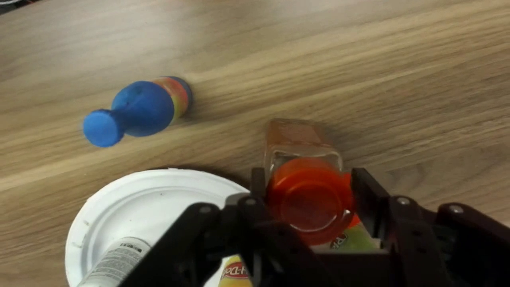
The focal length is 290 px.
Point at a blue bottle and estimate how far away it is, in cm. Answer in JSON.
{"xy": [151, 102], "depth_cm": 16.4}
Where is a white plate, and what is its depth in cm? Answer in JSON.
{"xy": [135, 207], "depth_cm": 26.4}
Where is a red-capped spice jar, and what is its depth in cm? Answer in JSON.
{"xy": [308, 197], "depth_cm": 14.3}
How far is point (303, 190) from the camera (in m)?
0.142
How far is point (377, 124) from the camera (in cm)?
23.7
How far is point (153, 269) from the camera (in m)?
0.086
